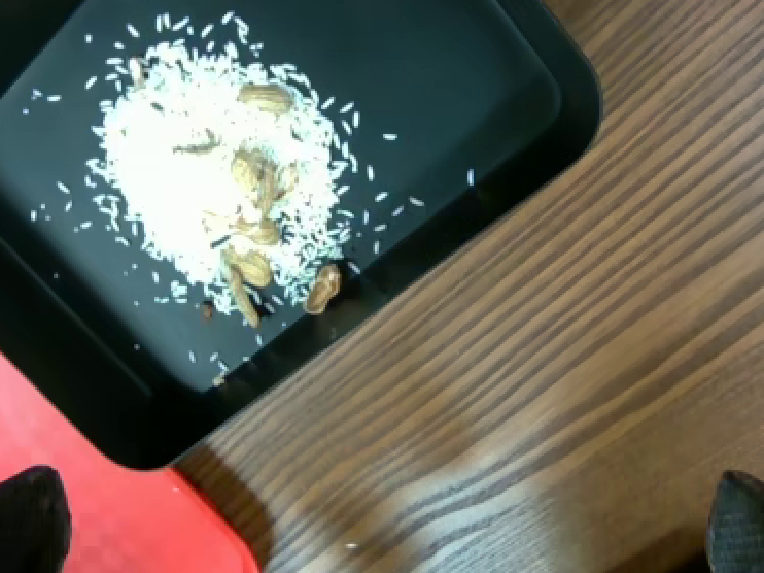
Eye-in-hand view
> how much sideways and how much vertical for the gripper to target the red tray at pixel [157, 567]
0.133 metres to the left and 0.249 metres down
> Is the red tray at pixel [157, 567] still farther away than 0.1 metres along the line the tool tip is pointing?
yes
